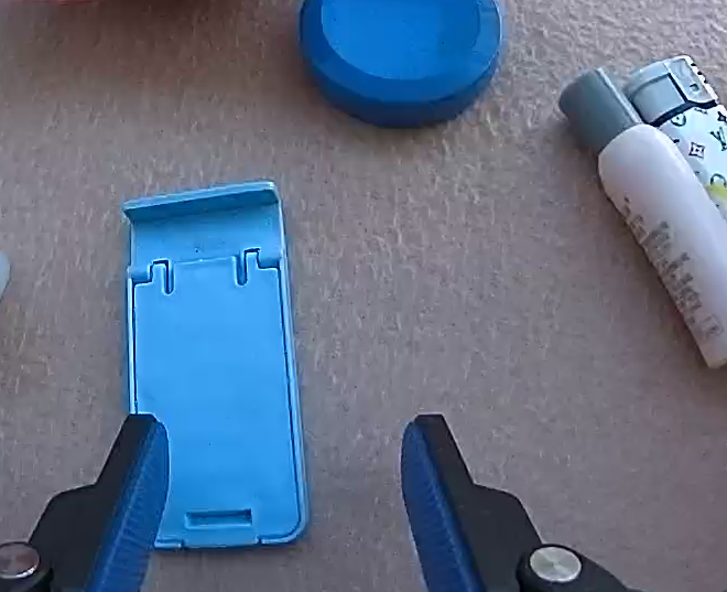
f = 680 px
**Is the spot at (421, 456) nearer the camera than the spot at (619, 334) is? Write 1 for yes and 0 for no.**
1

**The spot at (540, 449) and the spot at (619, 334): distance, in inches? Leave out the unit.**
1.2

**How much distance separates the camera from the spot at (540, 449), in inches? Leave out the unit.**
5.5

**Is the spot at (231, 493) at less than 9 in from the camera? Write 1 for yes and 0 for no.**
1

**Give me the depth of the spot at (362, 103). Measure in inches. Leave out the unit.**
5.9

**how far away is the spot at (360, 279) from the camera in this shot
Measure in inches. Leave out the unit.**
5.9

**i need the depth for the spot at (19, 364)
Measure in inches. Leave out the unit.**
5.7

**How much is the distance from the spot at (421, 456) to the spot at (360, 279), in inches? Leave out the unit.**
2.0

